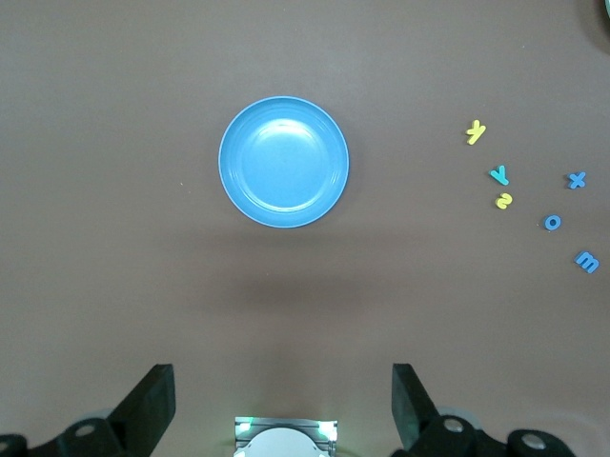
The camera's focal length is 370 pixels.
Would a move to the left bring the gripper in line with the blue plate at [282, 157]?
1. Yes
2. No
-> 1. Yes
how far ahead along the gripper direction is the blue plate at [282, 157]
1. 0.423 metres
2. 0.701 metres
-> 1. 0.423 metres
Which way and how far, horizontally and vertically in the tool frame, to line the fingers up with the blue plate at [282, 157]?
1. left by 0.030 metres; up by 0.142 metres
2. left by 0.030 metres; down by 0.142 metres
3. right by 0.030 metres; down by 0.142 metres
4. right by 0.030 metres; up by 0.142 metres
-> 1. left by 0.030 metres; up by 0.142 metres
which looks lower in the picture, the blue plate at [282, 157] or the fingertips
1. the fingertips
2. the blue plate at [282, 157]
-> 1. the fingertips
